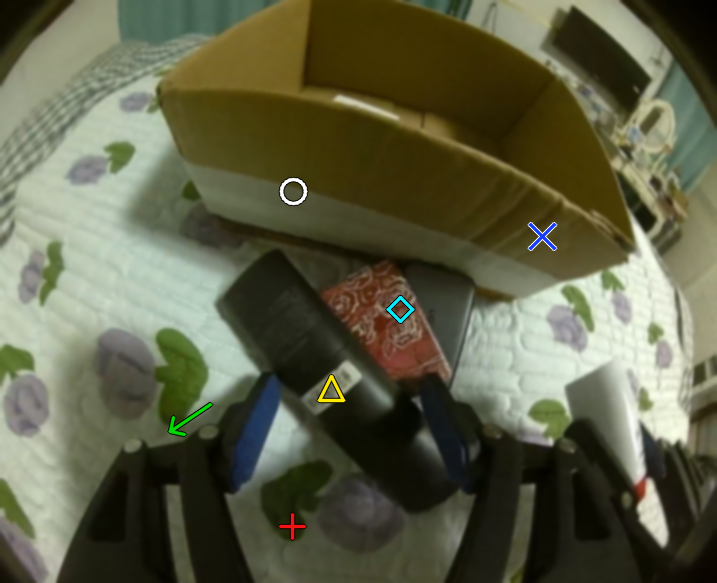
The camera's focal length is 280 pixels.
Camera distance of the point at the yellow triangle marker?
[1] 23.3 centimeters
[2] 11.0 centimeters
[2]

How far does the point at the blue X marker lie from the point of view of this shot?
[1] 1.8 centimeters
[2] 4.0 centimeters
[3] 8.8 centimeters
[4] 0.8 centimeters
[3]

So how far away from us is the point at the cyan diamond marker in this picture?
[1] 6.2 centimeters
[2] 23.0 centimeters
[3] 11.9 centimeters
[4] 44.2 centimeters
[3]

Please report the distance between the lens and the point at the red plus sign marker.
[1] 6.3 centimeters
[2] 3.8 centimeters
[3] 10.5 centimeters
[3]

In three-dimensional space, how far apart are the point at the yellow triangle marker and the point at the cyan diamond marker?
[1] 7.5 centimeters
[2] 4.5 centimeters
[2]

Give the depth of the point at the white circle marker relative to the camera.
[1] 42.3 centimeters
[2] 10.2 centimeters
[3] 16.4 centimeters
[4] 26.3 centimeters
[2]

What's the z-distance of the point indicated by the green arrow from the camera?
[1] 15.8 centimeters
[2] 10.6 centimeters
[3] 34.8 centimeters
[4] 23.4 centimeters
[2]

